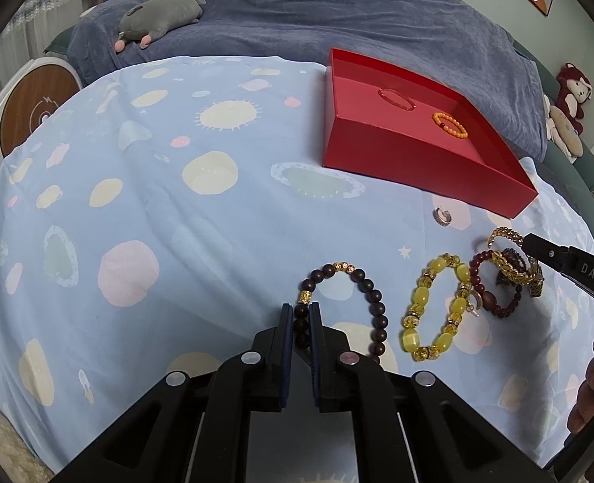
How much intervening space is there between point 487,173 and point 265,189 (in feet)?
0.630

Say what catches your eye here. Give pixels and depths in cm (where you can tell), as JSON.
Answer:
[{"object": "grey plush toy", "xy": [155, 22]}, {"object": "yellow bead bracelet", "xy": [436, 307]}, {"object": "dark bead bracelet", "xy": [363, 282]}, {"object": "round wooden disc", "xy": [35, 107]}, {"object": "blue patterned cloth", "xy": [159, 210], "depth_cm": 15.1}]

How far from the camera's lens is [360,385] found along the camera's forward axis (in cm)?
6.0

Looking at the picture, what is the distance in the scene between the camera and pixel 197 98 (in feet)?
0.795

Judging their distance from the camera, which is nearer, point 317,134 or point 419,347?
point 419,347

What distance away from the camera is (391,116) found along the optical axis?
0.269 meters

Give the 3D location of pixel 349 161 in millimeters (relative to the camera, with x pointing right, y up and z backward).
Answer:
(42, 64, -185)

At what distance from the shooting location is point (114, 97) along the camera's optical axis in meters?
0.234

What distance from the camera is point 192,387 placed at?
62mm

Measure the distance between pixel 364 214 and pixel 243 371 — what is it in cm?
13.9

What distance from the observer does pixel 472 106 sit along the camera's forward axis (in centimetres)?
27.5

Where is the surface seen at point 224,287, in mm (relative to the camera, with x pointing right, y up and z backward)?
(-40, -25, -131)

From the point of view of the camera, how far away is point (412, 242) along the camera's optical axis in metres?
0.166

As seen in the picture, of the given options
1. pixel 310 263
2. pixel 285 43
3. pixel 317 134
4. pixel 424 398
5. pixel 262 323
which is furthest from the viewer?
pixel 285 43

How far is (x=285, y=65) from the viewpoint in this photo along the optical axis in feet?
1.070

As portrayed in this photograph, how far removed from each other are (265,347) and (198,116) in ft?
0.773

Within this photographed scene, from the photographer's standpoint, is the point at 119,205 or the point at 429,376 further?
the point at 119,205

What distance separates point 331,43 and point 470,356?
2.960 feet
